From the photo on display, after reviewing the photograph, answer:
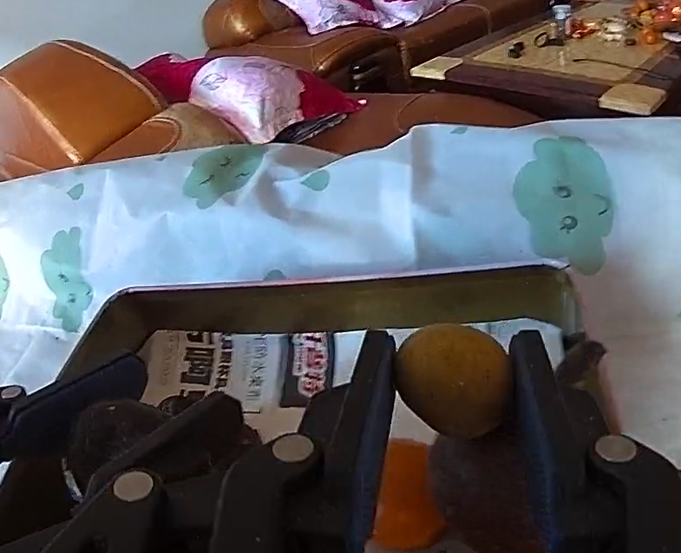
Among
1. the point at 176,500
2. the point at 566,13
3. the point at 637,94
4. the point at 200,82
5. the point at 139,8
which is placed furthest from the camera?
the point at 139,8

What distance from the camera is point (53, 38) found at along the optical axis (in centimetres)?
196.0

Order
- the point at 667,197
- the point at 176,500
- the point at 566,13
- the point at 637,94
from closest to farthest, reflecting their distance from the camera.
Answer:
the point at 176,500
the point at 667,197
the point at 637,94
the point at 566,13

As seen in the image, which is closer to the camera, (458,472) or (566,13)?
(458,472)

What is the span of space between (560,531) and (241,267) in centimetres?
20.4

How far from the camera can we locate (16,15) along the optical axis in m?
1.797

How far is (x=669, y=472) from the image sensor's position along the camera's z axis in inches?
2.59

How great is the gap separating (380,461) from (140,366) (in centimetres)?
10.8

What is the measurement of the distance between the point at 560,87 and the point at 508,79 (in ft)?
0.536

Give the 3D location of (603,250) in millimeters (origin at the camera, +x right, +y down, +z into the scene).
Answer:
(107, -9, 200)

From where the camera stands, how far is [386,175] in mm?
239

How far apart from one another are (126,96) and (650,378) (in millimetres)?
1223

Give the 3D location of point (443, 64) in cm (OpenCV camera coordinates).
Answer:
(30.9, -66.0, 154.6)

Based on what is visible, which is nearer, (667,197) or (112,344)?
(667,197)

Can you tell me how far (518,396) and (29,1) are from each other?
2520 mm

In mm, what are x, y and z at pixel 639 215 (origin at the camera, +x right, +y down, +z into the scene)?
(124, -24, 196)

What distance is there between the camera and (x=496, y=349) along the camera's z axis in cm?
11.3

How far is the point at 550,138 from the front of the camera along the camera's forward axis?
221mm

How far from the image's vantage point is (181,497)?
0.263ft

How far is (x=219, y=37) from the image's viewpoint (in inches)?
91.90

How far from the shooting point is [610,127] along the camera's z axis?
21.6cm

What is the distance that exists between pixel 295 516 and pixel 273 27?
97.11 inches

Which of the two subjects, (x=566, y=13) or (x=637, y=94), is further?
(x=566, y=13)
